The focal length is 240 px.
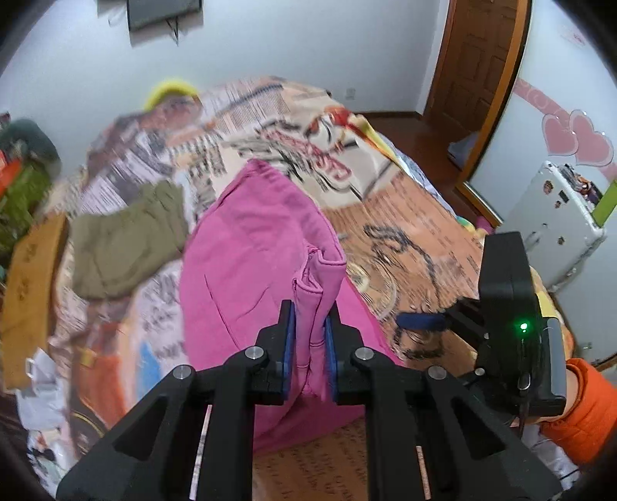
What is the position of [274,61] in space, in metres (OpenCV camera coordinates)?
(-0.214, -1.161, 1.125)

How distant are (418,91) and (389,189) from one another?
7.164ft

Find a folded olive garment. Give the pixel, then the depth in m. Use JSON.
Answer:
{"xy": [127, 239], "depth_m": 0.321}

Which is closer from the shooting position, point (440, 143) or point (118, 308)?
point (118, 308)

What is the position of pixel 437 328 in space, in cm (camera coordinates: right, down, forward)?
(12.1, 7.6, 19.2)

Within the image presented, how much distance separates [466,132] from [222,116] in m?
1.976

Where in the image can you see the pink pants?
[247, 266]

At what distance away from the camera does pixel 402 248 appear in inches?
13.67

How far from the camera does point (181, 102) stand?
0.551 metres

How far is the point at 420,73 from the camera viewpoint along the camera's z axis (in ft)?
5.189

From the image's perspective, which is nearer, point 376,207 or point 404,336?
point 404,336

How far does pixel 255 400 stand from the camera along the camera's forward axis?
0.211 feet

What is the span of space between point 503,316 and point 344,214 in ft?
1.055

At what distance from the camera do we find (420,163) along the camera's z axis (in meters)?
1.458

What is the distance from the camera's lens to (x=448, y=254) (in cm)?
31.7

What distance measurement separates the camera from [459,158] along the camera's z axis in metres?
1.381

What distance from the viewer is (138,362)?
0.193 metres

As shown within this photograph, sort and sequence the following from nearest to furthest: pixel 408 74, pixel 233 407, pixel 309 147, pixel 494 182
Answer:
1. pixel 233 407
2. pixel 309 147
3. pixel 494 182
4. pixel 408 74

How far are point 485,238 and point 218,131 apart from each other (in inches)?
23.85
